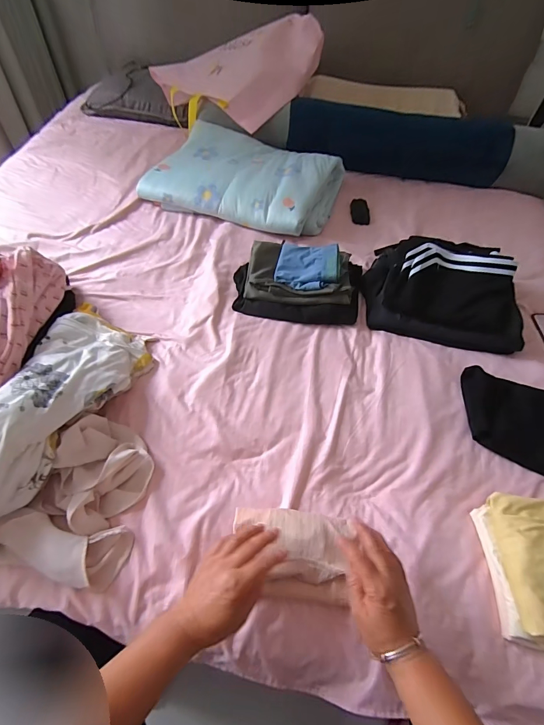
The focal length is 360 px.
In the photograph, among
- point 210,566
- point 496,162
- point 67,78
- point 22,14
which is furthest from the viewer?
point 67,78

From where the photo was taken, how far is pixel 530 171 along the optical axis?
1.113 m

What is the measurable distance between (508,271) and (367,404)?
0.407 meters

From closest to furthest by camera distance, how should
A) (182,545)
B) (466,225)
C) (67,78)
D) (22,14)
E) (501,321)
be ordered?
(182,545)
(501,321)
(466,225)
(22,14)
(67,78)

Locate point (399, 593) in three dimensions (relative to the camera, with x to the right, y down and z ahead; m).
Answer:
(0.155, 0.281, 0.432)

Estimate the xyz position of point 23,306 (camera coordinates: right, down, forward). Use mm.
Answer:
(-448, -101, 641)

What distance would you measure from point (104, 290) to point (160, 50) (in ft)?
4.643

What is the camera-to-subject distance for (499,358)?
747 mm

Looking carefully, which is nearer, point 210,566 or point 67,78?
point 210,566

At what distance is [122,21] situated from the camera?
58.98 inches

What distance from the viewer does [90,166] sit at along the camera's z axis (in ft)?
3.804

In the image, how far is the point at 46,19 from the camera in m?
1.551

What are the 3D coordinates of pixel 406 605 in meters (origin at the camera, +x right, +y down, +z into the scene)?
(0.164, 0.297, 0.434)

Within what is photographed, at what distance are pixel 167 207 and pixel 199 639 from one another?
3.318 feet

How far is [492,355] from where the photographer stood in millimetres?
752

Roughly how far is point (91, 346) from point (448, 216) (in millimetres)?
1028

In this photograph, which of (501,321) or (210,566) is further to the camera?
(501,321)

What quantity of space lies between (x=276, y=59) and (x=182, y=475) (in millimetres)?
1288

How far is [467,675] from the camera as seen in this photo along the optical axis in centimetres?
45.4

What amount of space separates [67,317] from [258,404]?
0.409 metres

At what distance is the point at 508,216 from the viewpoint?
3.373ft

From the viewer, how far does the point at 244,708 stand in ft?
3.513

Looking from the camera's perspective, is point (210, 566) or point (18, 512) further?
point (18, 512)
